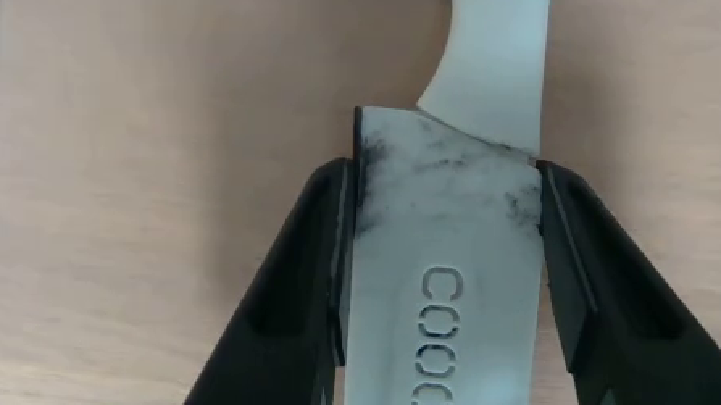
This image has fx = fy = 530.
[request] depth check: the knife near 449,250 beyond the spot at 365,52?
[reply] No.
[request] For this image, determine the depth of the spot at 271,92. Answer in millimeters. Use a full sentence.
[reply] Seen from the camera, the spot at 271,92 lies at a depth of 150 mm.
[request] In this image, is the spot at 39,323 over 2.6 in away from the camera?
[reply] Yes.
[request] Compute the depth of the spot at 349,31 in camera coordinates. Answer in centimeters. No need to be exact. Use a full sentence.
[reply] Relative to the camera, the spot at 349,31 sits at a depth of 15 cm.
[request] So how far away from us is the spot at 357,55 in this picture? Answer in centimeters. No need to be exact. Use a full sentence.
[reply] The depth of the spot at 357,55 is 15 cm.
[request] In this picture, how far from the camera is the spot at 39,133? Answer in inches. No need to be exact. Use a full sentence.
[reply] The spot at 39,133 appears at a camera distance of 6 in.
